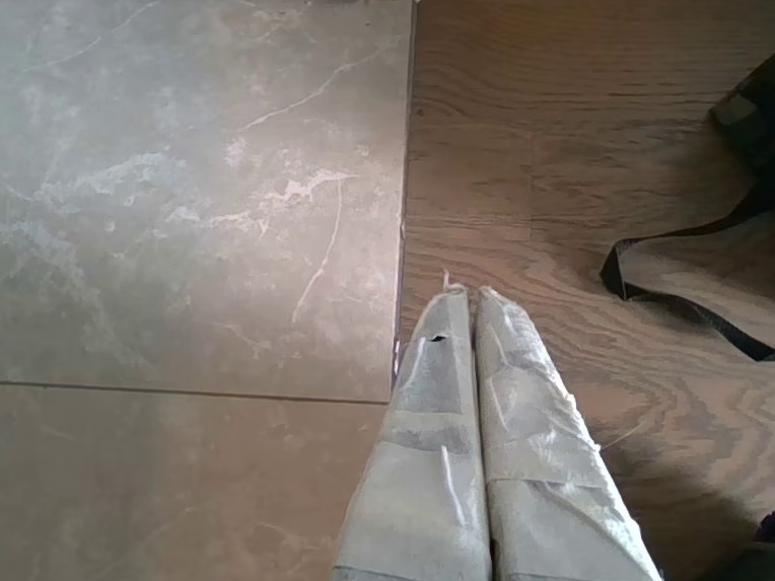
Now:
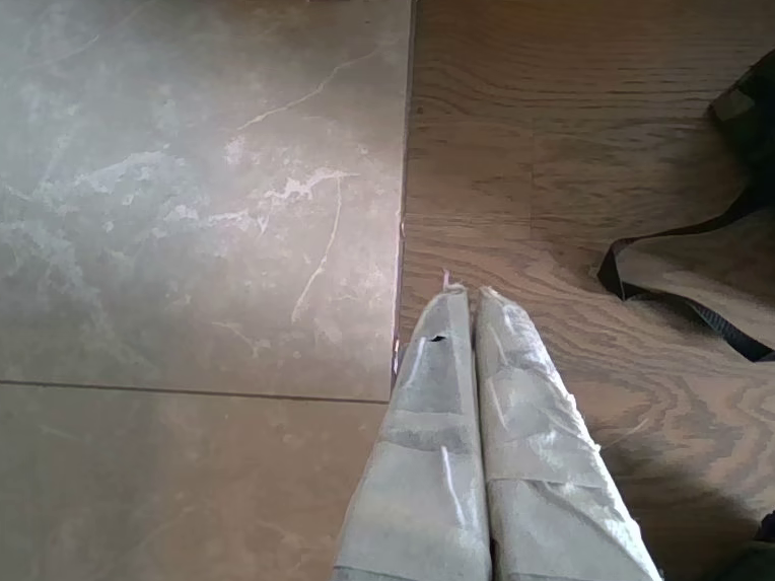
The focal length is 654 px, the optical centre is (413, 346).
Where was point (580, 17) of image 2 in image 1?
[580, 20]
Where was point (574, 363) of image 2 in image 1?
[574, 364]
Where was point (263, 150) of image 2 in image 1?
[264, 152]
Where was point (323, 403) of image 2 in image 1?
[323, 403]
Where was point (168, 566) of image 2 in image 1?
[169, 566]
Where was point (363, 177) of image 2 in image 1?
[364, 179]
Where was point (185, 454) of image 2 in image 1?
[185, 455]
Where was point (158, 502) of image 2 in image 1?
[159, 503]
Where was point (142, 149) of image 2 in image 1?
[143, 151]
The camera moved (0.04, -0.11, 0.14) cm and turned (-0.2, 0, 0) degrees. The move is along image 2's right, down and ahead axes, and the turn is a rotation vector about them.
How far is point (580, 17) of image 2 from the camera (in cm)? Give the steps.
Match in image 1: (580, 20)
Lens distortion: small
Corrected for the turn = (580, 20) rotated by (0.2, 0, 0) degrees = (580, 17)
Parallax in x = 580 - 580 = 0 px, too small to triangulate
Depth ≈ 68.8 cm
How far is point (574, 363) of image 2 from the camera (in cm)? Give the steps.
Match in image 1: (574, 364)
Lens distortion: small
Corrected for the turn = (574, 364) rotated by (0.2, 0, 0) degrees = (574, 362)
Parallax in y = 362 - 363 = -1 px, too small to triangulate
Depth ≈ 64.7 cm
